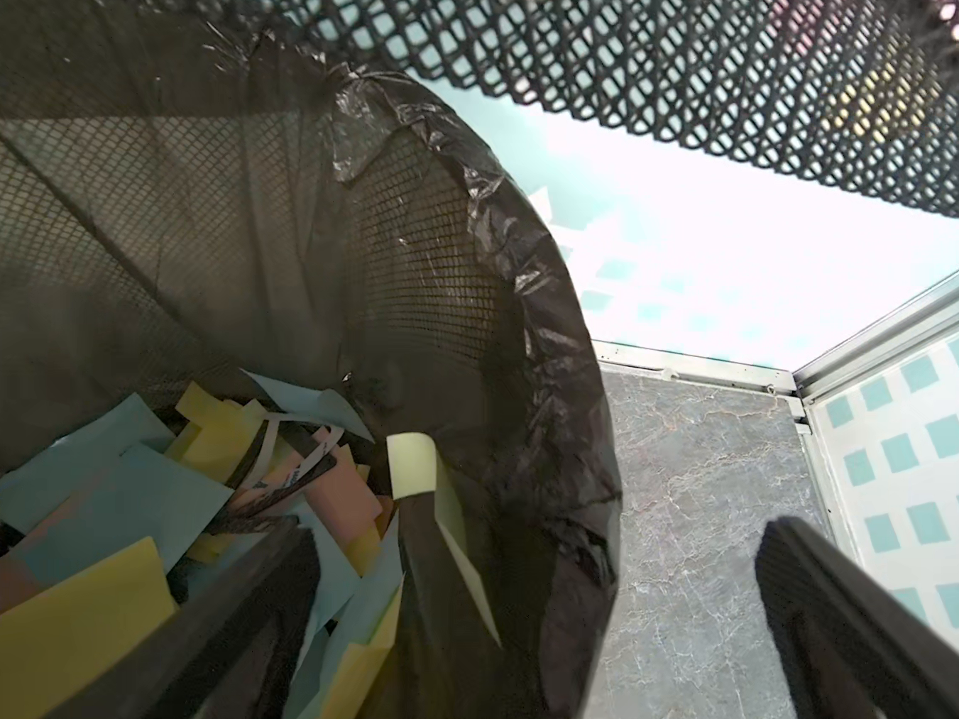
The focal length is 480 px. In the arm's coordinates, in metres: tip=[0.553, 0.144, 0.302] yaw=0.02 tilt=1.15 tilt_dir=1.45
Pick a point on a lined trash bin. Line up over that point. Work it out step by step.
Lined trash bin: pixel (573, 319)
Where the gripper would land: (403, 653)
Error right in the image ~ 0.005 m
Error up in the image ~ 0.051 m
Image right, in the arm's axes = (cos(yaw), sin(yaw)) = (cos(0.02), sin(0.02)) = (1.000, 0.020)
Image up, in the arm's axes = (-sin(yaw), cos(yaw)) = (-0.020, 1.000)
Move = error right * image right + error up * image up = 0.005 * (1.000, 0.020) + 0.051 * (-0.020, 1.000) = (0.004, 0.051) m
Target = tip + move = (0.553, 0.144) + (0.004, 0.051) = (0.557, 0.195) m
Length of the move = sqrt(0.004**2 + 0.051**2) = 0.051 m
Lined up already (within 0.02 m)? 0.051 >= 0.02, so no
